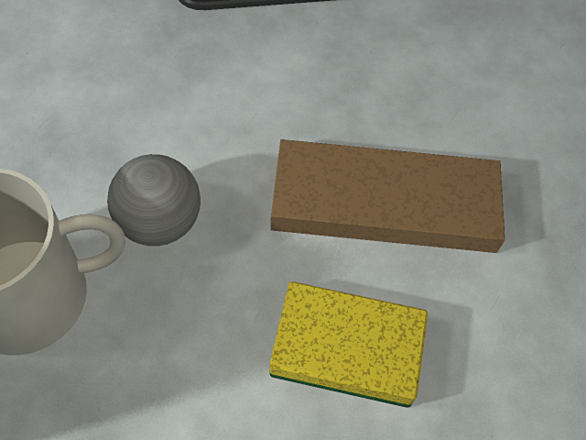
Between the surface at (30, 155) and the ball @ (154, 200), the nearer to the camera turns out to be the ball @ (154, 200).
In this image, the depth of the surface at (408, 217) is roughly 21.4 inches.
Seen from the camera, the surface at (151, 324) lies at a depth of 20.4 inches.
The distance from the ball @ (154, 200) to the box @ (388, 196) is 6.9 inches.
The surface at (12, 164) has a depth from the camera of 22.8 inches.
